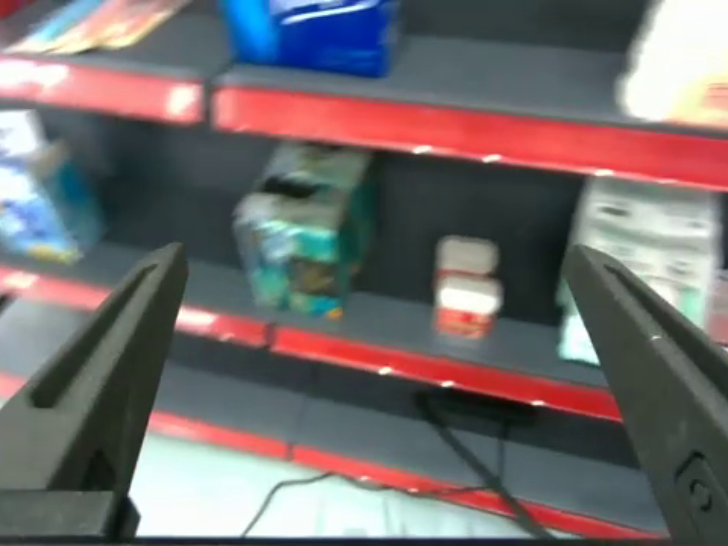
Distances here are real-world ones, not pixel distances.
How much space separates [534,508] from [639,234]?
54.9cm

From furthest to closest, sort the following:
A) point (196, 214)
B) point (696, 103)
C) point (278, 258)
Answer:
point (196, 214) → point (278, 258) → point (696, 103)

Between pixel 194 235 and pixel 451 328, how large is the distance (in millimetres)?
467

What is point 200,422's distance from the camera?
0.960 metres

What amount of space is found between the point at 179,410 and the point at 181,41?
71.3 centimetres

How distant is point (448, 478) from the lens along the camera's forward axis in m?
0.935

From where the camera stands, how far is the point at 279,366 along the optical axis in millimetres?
1074

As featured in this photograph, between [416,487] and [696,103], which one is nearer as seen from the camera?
[696,103]

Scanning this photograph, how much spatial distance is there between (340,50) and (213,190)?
0.540 m

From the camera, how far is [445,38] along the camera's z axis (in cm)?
53.2

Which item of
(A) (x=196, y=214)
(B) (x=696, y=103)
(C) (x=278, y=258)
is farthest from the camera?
(A) (x=196, y=214)

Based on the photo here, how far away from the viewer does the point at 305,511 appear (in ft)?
3.200

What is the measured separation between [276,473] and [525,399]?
0.554 metres

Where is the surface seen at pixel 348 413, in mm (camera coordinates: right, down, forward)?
(-31, 286, 1009)

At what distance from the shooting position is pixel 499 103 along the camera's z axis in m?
0.440

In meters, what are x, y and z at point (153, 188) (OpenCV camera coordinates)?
(-0.402, -0.162, 0.941)

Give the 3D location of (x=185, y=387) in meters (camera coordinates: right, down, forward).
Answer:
(-0.370, 0.239, 1.018)

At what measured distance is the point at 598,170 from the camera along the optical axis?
0.435m

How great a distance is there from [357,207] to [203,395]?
0.553 meters

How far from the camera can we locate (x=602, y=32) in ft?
1.773

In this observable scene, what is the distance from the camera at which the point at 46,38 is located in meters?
0.511

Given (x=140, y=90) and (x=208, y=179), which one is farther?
(x=208, y=179)
